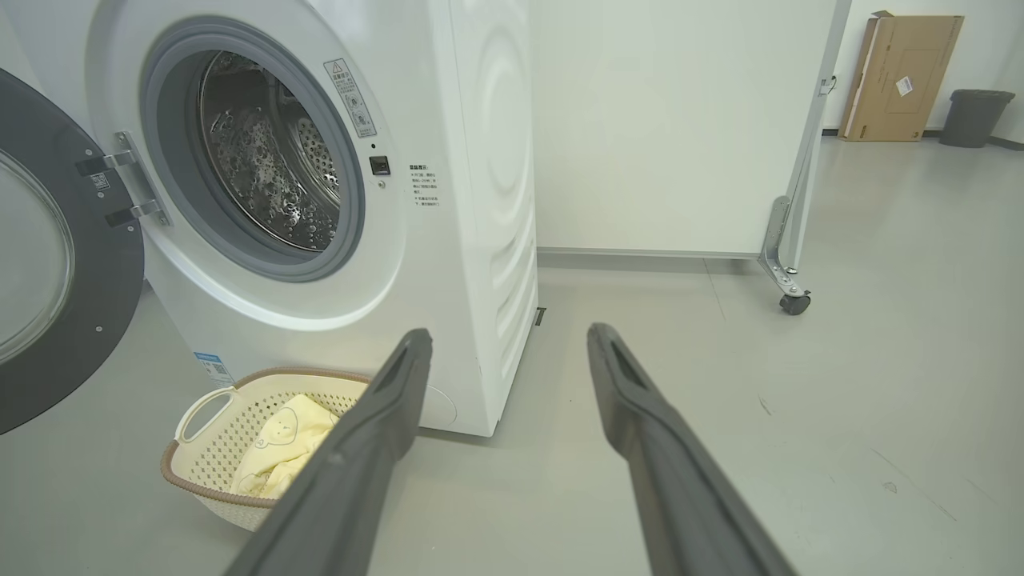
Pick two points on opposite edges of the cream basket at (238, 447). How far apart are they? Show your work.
Real span: about 22.8 cm
Edge pixels: (198, 499), (301, 368)
Span in pixels = sqrt((301 - 198)^2 + (499 - 368)^2) = 167 px
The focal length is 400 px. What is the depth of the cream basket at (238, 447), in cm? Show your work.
Depth = focal length * real span / span in pixels = 400 * 22.8 / 167 = 54.6 cm
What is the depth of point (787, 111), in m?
0.877
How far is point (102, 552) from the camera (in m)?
0.545
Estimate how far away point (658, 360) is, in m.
0.821
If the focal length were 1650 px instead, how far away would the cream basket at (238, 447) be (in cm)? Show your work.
Depth = focal length * real span / span in pixels = 1650 * 22.8 / 167 = 225.3 cm
